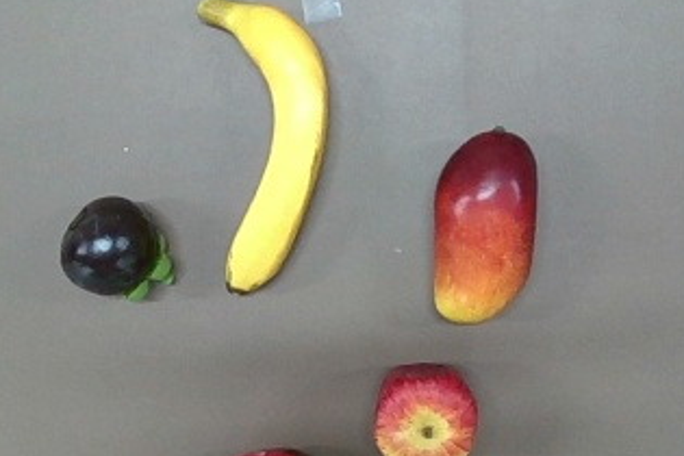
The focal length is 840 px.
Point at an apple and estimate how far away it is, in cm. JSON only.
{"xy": [424, 411], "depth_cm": 50.7}
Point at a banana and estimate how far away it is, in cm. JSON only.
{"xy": [285, 53], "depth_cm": 51.8}
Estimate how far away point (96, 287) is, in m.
0.527
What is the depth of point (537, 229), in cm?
55.5
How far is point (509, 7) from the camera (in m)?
0.542
